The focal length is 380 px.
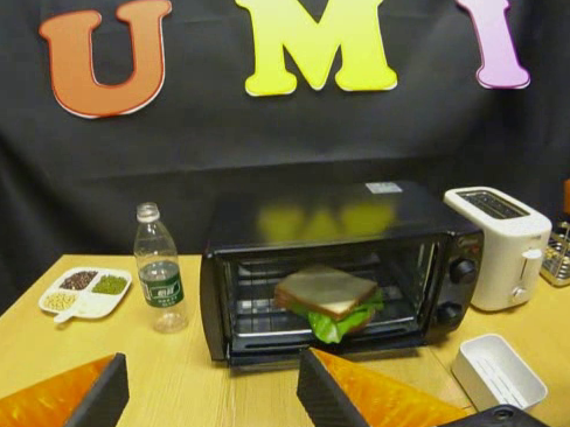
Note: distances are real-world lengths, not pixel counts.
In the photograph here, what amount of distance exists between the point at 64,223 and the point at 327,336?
0.672 metres

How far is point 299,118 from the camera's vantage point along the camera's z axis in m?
0.751

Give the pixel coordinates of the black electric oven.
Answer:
[338,271]

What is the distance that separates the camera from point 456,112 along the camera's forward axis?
2.538 ft

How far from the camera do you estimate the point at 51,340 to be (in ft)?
1.467

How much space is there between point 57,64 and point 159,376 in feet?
2.371

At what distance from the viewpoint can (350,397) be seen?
0.356ft

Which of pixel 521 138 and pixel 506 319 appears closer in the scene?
pixel 506 319

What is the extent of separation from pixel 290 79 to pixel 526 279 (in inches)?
24.05

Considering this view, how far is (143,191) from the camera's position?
748 millimetres

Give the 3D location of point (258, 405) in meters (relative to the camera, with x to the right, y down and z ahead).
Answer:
(-0.020, 0.251, 0.377)

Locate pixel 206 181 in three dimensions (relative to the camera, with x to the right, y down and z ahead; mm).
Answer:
(-162, -76, 756)

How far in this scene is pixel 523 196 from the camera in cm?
84.9

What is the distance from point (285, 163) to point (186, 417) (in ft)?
1.860

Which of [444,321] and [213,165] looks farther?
[213,165]

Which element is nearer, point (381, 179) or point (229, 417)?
point (229, 417)

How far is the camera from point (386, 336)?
1.455 feet

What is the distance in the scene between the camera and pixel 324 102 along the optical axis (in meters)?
0.748
